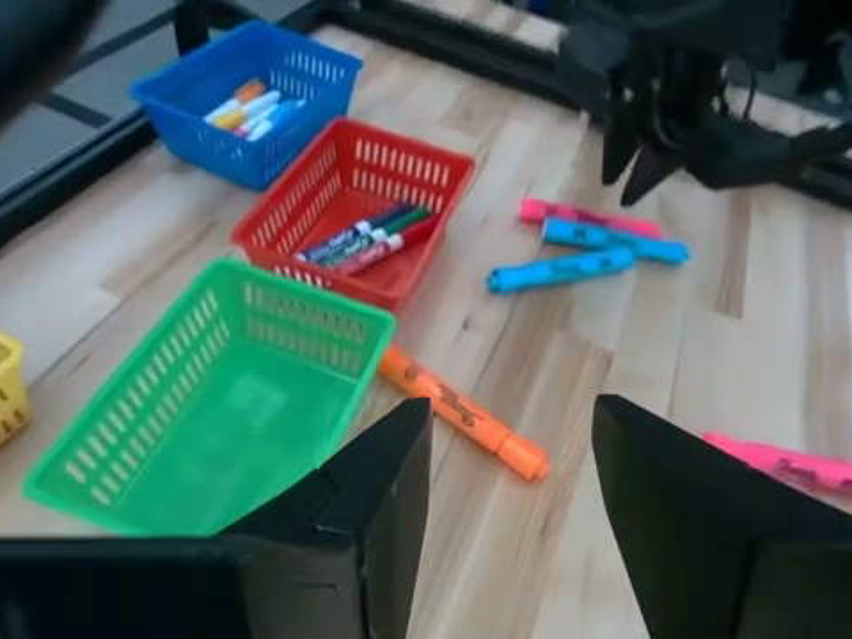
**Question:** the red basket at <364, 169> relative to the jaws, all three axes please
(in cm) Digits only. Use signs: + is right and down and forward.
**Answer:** [-9.0, -1.6, 36.9]

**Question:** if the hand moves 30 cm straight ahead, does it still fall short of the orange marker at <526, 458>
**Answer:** no

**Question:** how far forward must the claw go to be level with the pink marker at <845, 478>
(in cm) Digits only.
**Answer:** 20.2

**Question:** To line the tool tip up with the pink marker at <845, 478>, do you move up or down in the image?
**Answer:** down

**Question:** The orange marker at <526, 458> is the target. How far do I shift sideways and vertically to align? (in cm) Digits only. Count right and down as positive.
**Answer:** [2.4, 12.7]

